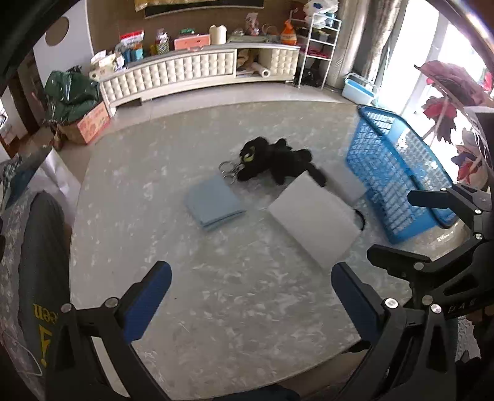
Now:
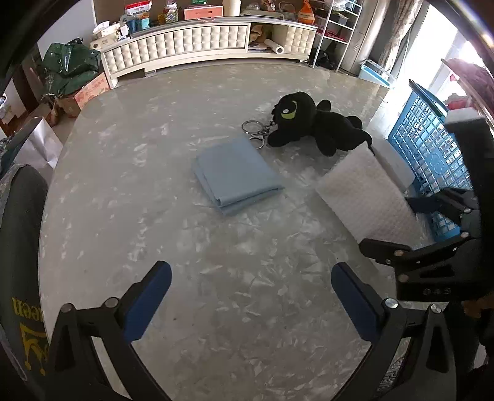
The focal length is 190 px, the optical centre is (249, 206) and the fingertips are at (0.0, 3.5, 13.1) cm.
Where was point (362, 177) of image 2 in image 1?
[303, 199]
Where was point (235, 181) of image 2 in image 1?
[213, 208]
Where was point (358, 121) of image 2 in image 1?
[308, 152]
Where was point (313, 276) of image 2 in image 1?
[268, 270]
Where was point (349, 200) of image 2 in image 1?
[292, 216]
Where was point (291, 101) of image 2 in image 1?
[250, 147]
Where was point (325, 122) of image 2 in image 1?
[277, 160]
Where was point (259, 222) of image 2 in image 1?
[229, 235]
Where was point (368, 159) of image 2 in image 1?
[306, 184]
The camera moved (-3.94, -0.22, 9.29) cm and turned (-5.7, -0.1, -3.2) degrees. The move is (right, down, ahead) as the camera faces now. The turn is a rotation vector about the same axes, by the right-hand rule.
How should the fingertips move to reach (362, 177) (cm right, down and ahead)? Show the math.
In image 1: (303, 199)
Lens distortion: too large to triangulate
Estimated depth ≈ 16.4 cm
Right of the camera ≈ 11.4 cm
Down from the camera ≈ -2.9 cm
From the fingertips = (right, down, depth) − fingertips = (11.4, -2.9, 16.4) − (0.0, 3.5, 13.1) = (11.4, -6.4, 3.3) cm
Between the fingers? no
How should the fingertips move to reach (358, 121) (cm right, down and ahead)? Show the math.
In image 1: (308, 152)
Lens distortion: too large to triangulate
Estimated depth ≈ 20.5 cm
Right of the camera ≈ 14.8 cm
Down from the camera ≈ -11.5 cm
From the fingertips = (right, down, depth) − fingertips = (14.8, -11.5, 20.5) − (0.0, 3.5, 13.1) = (14.8, -15.0, 7.4) cm
Between the fingers? no
